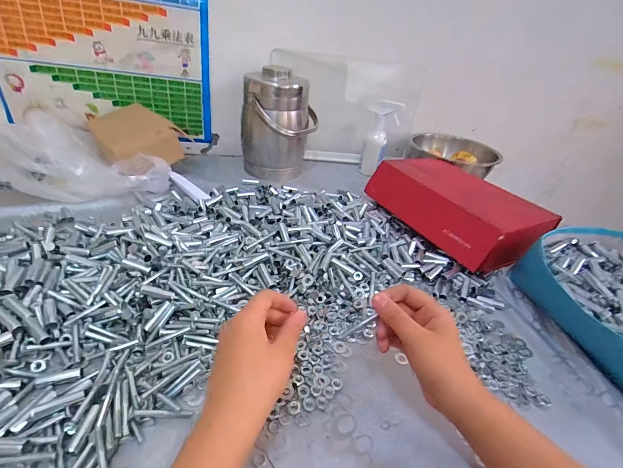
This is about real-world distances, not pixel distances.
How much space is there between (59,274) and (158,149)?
1.139 ft

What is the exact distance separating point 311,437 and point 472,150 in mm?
847

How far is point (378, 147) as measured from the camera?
841 mm

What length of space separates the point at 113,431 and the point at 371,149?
2.510ft

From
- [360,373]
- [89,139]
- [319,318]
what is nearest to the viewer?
[360,373]

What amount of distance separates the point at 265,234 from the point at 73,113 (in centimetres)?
64.2

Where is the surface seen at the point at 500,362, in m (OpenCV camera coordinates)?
(0.234, 0.159, 0.408)

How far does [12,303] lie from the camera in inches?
14.85

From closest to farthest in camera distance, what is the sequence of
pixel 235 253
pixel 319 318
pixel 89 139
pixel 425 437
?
pixel 425 437, pixel 319 318, pixel 235 253, pixel 89 139

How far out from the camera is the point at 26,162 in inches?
23.43

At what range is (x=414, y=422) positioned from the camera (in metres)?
0.338

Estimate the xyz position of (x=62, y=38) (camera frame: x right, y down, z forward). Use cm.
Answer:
(-54.1, -42.5, 71.7)

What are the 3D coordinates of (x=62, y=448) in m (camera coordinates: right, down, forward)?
(-0.213, 0.184, 0.282)

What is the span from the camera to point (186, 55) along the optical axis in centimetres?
77.4

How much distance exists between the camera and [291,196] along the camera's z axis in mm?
690

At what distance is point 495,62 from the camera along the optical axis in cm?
126.4

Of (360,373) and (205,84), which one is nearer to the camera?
(360,373)

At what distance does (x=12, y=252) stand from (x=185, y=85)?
53.6 centimetres

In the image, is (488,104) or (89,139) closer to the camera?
(89,139)

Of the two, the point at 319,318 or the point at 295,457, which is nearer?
the point at 295,457

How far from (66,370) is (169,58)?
2.305ft

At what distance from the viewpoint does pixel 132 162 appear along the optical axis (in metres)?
0.651

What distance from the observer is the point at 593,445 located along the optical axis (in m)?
0.332
